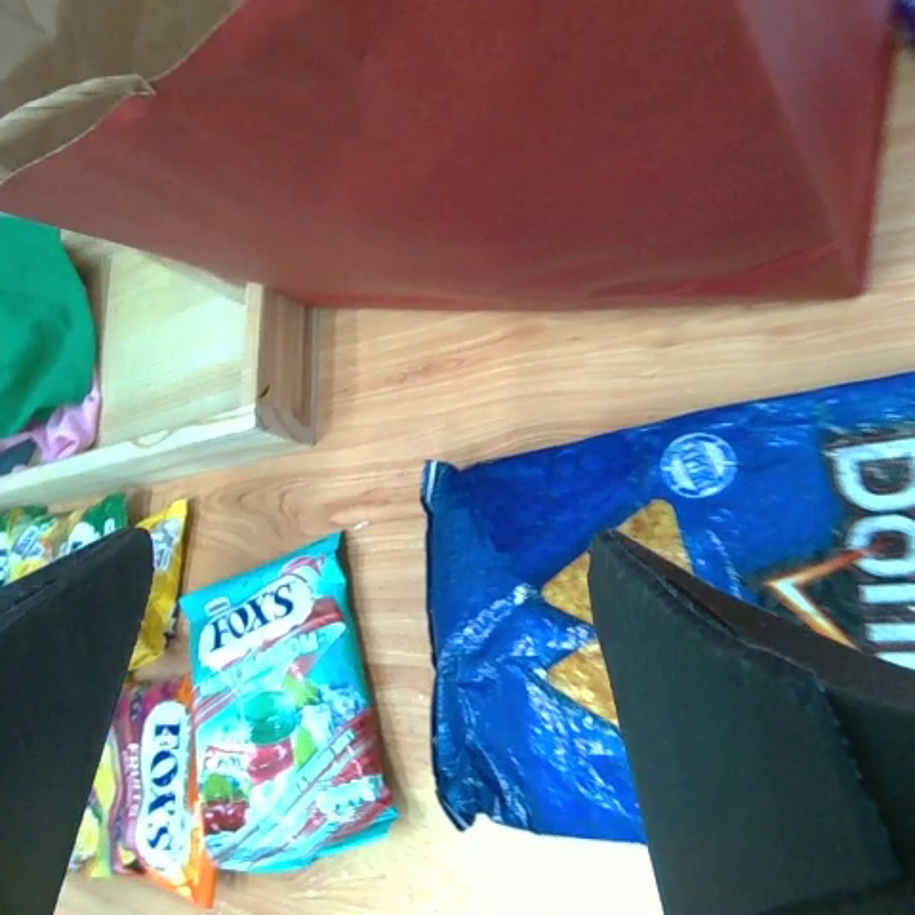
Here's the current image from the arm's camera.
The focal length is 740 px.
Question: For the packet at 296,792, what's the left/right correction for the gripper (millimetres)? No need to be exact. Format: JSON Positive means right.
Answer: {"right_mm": -50}

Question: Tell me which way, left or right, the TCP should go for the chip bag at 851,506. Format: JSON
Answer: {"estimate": "right"}

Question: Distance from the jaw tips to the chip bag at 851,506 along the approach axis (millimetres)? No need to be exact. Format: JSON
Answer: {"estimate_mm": 86}

